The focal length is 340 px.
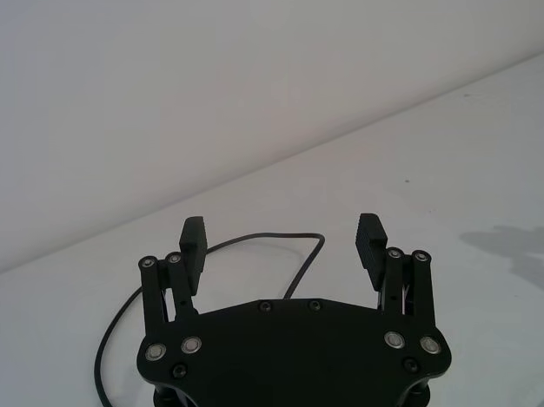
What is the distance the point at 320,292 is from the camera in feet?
1.128

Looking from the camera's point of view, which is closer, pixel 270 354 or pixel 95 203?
pixel 270 354

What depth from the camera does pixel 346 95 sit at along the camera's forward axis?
588 mm

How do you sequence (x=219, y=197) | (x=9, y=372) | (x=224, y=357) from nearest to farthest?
1. (x=224, y=357)
2. (x=9, y=372)
3. (x=219, y=197)

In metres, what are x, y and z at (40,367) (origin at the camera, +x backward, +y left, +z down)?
(-0.342, 0.232, 0.164)

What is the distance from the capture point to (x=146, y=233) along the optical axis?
48.1 centimetres

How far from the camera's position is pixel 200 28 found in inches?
17.73

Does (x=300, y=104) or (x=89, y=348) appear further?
(x=300, y=104)

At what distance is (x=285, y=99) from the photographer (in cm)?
53.6

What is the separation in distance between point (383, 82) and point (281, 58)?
214 mm

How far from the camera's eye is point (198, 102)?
1.558 ft

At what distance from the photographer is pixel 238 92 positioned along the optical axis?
0.498 m

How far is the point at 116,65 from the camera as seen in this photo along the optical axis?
16.44 inches

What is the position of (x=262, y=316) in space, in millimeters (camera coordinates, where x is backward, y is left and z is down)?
(-122, 4, 40)

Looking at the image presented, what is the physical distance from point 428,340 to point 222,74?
44.9 centimetres

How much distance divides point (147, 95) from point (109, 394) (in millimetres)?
340

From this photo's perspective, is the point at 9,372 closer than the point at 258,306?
No

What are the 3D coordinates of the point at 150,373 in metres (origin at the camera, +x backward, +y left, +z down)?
(-0.106, 0.038, 0.053)

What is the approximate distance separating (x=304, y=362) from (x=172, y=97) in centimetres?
42.4

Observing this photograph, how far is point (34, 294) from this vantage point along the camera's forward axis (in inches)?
16.73

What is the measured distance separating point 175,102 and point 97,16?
12.9 cm

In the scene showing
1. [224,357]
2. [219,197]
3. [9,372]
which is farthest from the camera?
[219,197]

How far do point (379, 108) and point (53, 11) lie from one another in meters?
0.512
